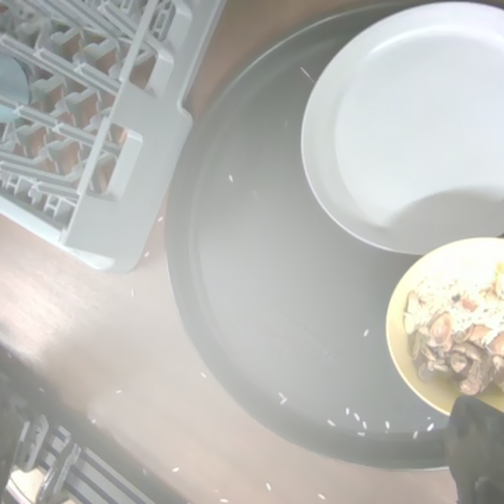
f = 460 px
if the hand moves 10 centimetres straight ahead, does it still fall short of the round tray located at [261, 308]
yes
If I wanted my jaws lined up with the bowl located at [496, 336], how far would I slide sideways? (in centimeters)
right by 18.4 centimetres
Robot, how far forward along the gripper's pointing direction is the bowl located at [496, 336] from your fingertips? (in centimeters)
18.9 centimetres
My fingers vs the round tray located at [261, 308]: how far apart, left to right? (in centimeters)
right by 2.7 centimetres
